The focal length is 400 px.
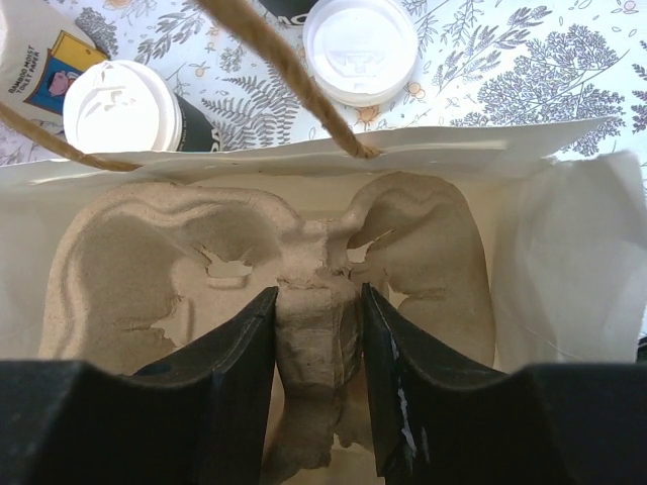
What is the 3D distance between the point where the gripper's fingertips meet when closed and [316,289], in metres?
0.02

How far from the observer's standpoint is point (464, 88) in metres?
0.34

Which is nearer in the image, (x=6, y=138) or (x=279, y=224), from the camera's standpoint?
(x=279, y=224)

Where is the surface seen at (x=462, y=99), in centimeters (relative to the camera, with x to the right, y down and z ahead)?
(12.1, -12.8, 34.4)

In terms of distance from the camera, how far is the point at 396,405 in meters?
0.08

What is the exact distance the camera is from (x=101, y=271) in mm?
153

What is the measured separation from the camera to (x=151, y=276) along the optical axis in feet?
0.55

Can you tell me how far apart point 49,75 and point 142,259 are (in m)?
0.29

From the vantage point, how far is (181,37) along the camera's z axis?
392 mm

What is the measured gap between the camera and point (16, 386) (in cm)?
3.3

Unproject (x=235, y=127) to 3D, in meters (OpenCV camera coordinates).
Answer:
(-0.087, -0.117, 0.388)

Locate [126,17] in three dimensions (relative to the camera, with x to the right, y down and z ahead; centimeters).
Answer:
(-20.2, -23.6, 40.3)

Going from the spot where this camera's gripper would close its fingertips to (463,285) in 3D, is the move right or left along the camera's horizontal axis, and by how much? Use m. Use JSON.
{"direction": "right", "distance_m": 0.065}

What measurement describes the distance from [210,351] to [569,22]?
387 millimetres

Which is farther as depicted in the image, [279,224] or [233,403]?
[279,224]

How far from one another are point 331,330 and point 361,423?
4.3cm

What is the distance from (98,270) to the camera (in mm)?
152

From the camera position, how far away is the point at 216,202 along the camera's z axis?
135mm

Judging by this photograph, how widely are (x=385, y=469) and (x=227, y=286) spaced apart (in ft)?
0.34

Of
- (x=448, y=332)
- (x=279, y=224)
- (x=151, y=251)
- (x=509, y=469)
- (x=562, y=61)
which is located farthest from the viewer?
(x=562, y=61)

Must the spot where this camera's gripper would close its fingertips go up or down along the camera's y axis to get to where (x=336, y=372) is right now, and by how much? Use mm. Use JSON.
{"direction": "down", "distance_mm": 21}

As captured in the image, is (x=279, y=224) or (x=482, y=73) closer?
(x=279, y=224)

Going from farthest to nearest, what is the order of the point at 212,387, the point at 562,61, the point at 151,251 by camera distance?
the point at 562,61 → the point at 151,251 → the point at 212,387

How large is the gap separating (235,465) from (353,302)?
0.07 meters

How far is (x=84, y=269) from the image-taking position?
149 millimetres

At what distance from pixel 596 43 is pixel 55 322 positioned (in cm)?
41.5

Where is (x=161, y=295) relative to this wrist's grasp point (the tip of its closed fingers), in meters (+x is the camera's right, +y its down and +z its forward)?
(-0.069, 0.002, 0.023)
